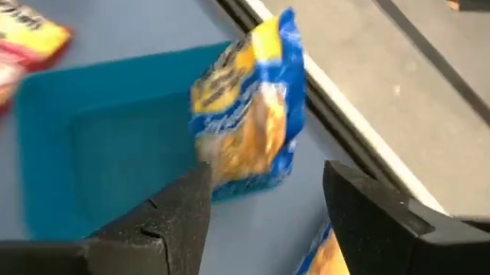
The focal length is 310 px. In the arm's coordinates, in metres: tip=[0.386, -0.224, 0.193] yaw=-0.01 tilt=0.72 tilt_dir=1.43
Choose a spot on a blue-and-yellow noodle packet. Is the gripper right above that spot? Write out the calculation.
Blue-and-yellow noodle packet: at (248, 106)
Going straight down, the gripper lands at: (237, 215)
Error right in the image ≈ -0.001 m
Error up in the image ≈ 0.064 m
Image right, in the arm's axes = (cos(yaw), sin(yaw)) = (cos(-0.01), sin(-0.01)) = (1.000, -0.010)
Image up, in the arm's axes = (-sin(yaw), cos(yaw)) = (0.010, 1.000)
Move = error right · image right + error up · image up = -0.001 · (1.000, -0.010) + 0.064 · (0.010, 1.000) = (0.000, 0.064) m
New position = tip + move = (0.386, -0.224) + (0.000, 0.064) = (0.386, -0.160) m
Distance to move = √(0.000² + 0.064²) = 0.064 m
Lined up (within 0.02 m)? 0.064 ≥ 0.02, so no
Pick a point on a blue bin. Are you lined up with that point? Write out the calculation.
Blue bin: at (87, 145)
Going straight down, the gripper lands at: (237, 215)
Error right in the image ≈ -0.136 m
Error up in the image ≈ 0.058 m
Image right, in the arm's axes = (cos(yaw), sin(yaw)) = (cos(-0.01), sin(-0.01)) = (1.000, -0.010)
Image up, in the arm's axes = (-sin(yaw), cos(yaw)) = (0.010, 1.000)
Move = error right · image right + error up · image up = -0.136 · (1.000, -0.010) + 0.058 · (0.010, 1.000) = (-0.135, 0.059) m
New position = tip + move = (0.386, -0.224) + (-0.135, 0.059) = (0.251, -0.165) m
Distance to move = √((-0.135)² + 0.059²) = 0.147 m
Lined up (within 0.02 m)? 0.147 ≥ 0.02, so no
